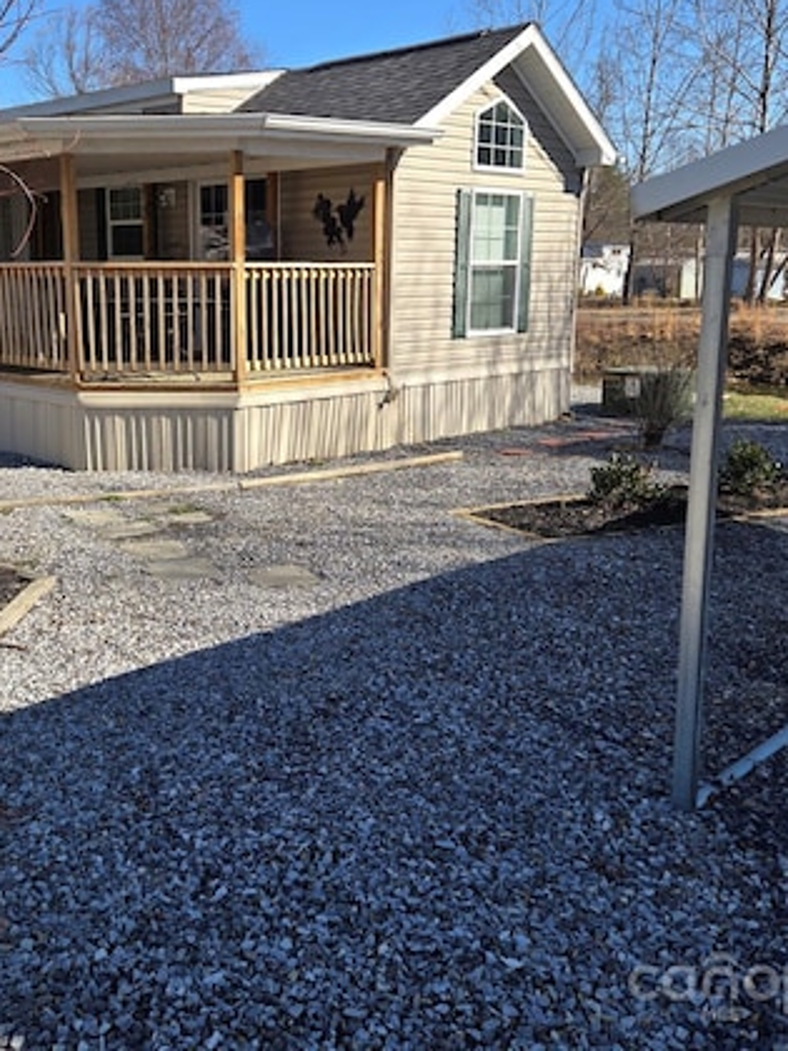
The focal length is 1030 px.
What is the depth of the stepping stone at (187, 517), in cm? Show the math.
Edge pixels: (166, 519), (214, 516)
Real size ≈ 35.5 cm
Size in pixels = √((214 - 166)² + (519 - 516)²) = 48 px
Depth = focal length × real size / size in pixels = 1030 × 35.5 / 48 = 761.8 cm
